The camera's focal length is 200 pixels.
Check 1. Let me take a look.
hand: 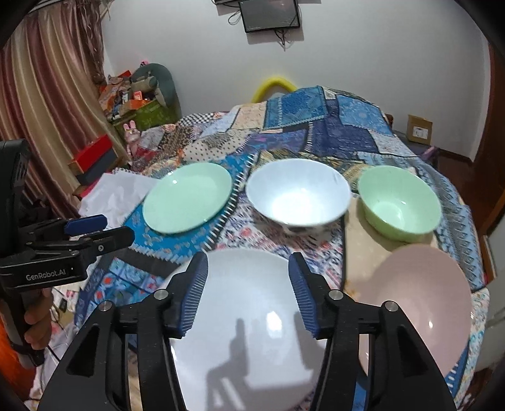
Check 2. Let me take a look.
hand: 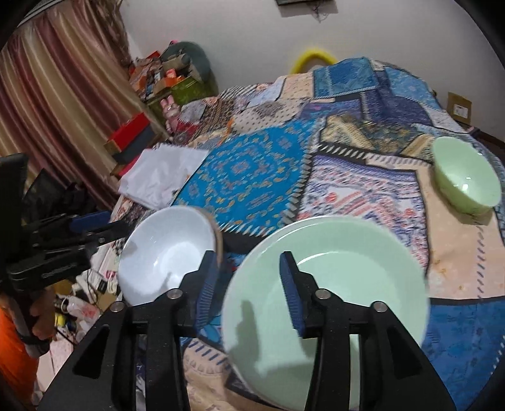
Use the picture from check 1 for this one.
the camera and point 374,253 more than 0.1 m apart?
yes
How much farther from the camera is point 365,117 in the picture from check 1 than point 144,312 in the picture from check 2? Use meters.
0.50
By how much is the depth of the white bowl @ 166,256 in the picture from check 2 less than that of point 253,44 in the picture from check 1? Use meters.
0.86
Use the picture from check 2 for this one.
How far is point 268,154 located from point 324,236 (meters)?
0.21
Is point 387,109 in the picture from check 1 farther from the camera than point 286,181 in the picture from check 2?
yes
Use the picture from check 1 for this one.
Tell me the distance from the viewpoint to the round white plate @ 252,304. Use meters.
0.19
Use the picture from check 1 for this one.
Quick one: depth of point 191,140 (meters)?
0.96
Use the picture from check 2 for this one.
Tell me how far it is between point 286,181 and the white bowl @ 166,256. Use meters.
0.20
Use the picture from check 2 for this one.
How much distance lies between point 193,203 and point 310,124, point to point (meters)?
0.26
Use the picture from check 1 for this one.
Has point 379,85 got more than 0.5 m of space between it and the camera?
yes
